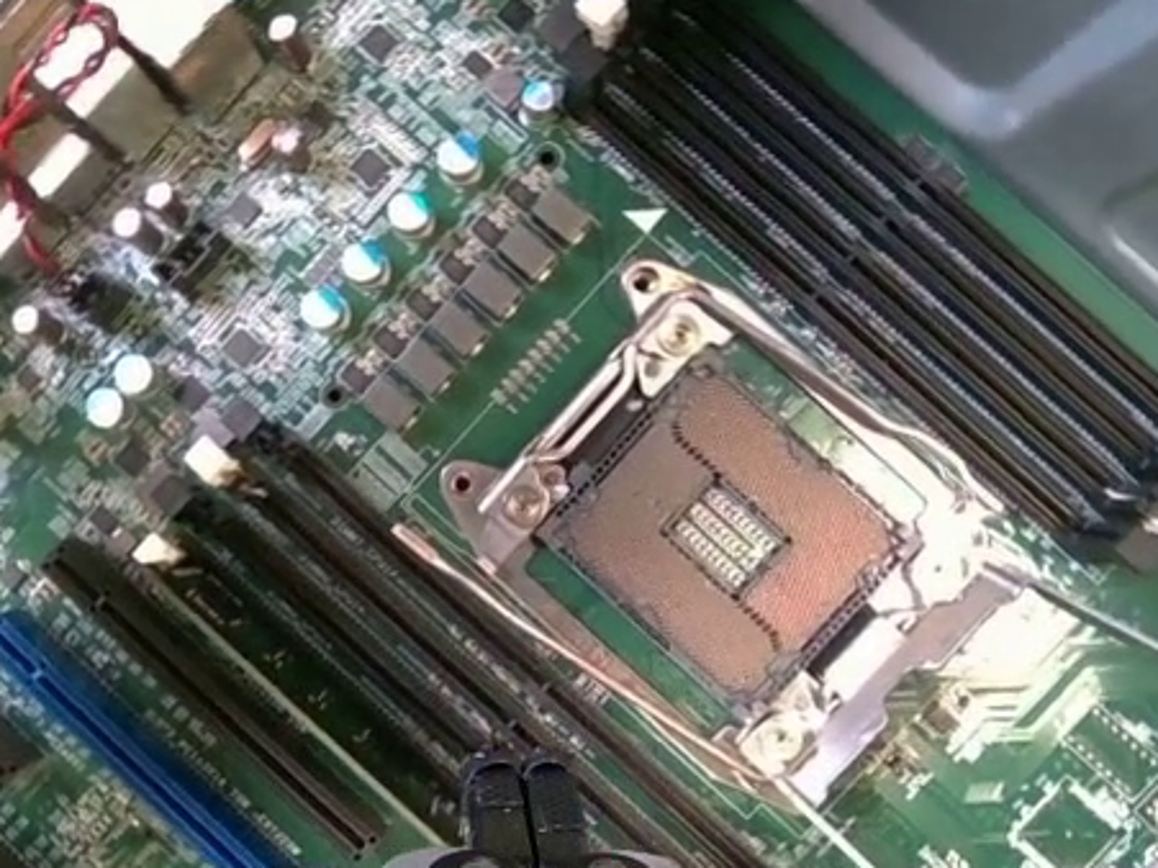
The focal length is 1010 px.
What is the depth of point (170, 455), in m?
0.214
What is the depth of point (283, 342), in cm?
21.3
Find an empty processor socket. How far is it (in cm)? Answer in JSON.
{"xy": [730, 535], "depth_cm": 20.5}
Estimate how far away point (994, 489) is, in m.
0.203
